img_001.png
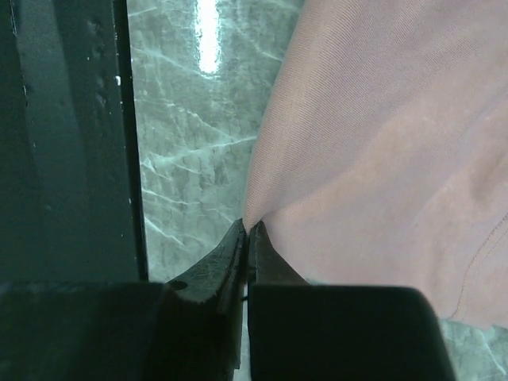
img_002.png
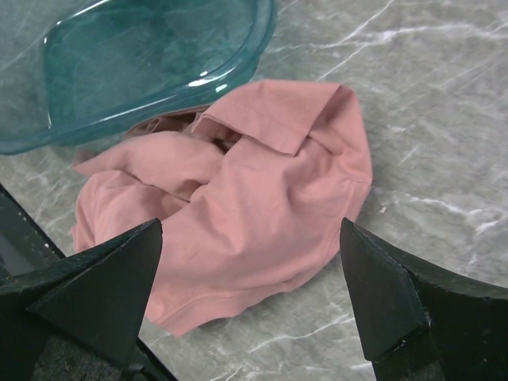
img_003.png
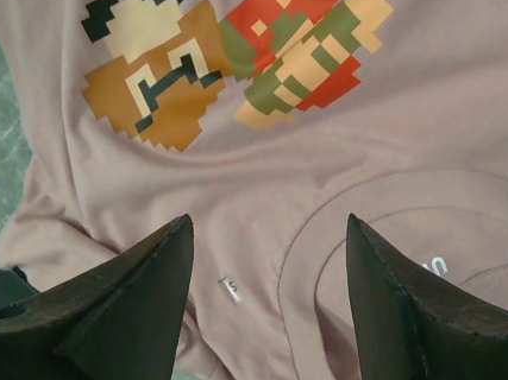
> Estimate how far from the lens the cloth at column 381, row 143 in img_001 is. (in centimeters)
Roughly 17.6 centimetres from the viewpoint.
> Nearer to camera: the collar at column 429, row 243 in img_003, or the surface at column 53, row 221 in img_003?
The collar at column 429, row 243 in img_003 is the nearer one.
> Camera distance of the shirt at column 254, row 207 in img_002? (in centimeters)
Estimated at 25.7 centimetres.
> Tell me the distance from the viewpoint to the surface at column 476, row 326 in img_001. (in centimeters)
It's 21.1 centimetres away.
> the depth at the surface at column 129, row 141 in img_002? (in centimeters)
I'd estimate 32.7 centimetres.
